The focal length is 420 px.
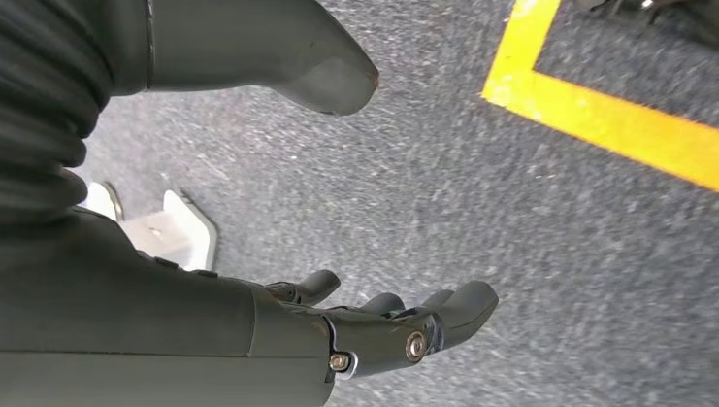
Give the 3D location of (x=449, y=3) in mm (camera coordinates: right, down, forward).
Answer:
(145, -319, 668)

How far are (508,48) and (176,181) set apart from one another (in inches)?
43.38

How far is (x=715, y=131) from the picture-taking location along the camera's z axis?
1.541ft

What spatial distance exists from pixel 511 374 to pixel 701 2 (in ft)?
1.90

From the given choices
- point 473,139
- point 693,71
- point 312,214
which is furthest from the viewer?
point 312,214

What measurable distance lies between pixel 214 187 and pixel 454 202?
0.76m

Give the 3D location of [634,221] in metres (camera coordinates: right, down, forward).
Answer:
(0.367, 0.024, 0.536)

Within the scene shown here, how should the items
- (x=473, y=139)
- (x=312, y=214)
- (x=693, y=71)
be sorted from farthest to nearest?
(x=312, y=214) > (x=473, y=139) > (x=693, y=71)

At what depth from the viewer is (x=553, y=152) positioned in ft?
1.95

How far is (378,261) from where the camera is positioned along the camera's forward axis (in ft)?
2.77

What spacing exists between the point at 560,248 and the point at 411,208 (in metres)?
0.27

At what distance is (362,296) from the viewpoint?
89.0cm

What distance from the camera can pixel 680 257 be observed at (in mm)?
507

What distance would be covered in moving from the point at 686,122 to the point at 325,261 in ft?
2.29

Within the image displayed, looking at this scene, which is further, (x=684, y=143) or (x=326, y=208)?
(x=326, y=208)

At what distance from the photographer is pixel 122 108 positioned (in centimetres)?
152.5

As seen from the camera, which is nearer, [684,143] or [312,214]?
[684,143]

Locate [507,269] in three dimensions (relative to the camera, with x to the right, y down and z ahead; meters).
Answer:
(0.242, 0.107, 0.665)

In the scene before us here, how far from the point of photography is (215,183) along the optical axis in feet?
3.94

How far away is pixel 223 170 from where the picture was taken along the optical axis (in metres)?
1.16

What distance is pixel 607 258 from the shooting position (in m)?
0.56

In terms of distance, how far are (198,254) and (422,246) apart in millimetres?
744

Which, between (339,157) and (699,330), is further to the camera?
(339,157)
